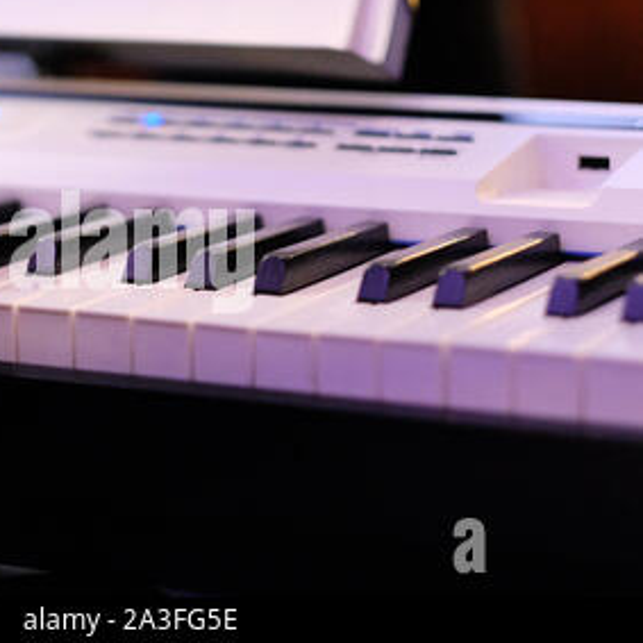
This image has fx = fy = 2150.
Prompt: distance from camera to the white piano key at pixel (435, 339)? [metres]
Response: Estimated at 0.651 metres.

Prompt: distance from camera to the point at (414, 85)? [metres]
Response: Estimated at 0.881 metres.

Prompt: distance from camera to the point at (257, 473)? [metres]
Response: Estimated at 0.708 metres.

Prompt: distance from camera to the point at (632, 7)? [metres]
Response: Estimated at 0.874 metres.

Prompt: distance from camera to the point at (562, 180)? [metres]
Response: Estimated at 0.814 metres.

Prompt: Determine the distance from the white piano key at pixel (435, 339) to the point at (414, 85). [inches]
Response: roughly 9.9 inches

